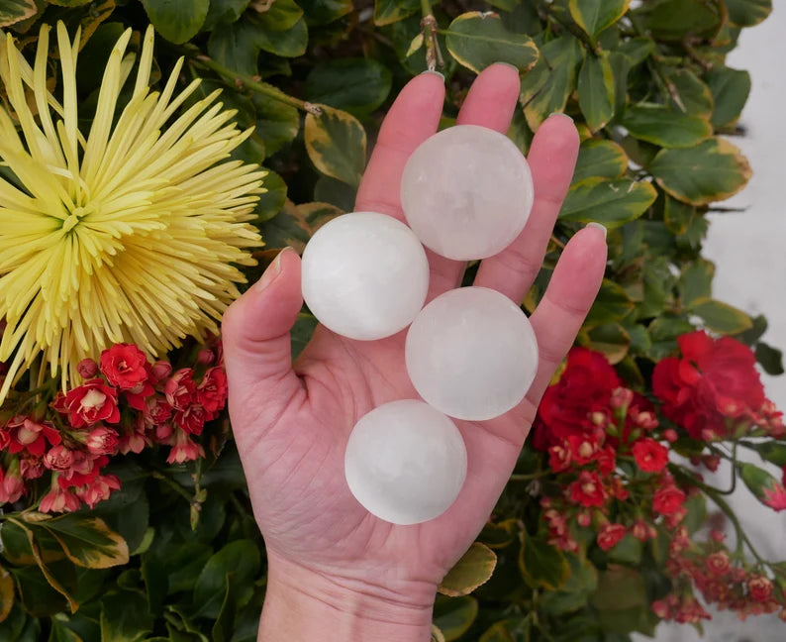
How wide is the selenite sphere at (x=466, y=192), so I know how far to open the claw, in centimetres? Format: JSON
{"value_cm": 5.0}

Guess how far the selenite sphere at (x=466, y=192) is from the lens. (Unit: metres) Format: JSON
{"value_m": 0.366}

